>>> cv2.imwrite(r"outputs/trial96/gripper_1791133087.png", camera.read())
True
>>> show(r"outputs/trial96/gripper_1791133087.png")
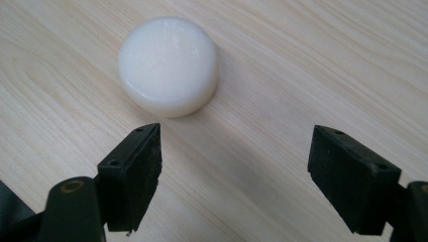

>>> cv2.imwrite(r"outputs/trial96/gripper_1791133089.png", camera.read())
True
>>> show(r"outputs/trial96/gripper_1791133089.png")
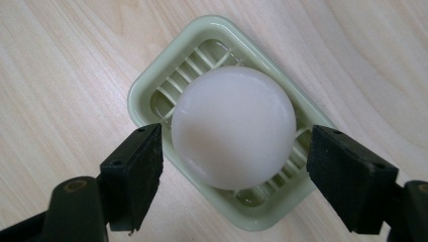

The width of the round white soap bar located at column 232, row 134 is 2.5 inches.
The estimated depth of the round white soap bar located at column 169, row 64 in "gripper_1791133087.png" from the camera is 5.3 inches.
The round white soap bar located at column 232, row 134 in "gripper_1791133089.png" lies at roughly 4.4 inches from the camera.
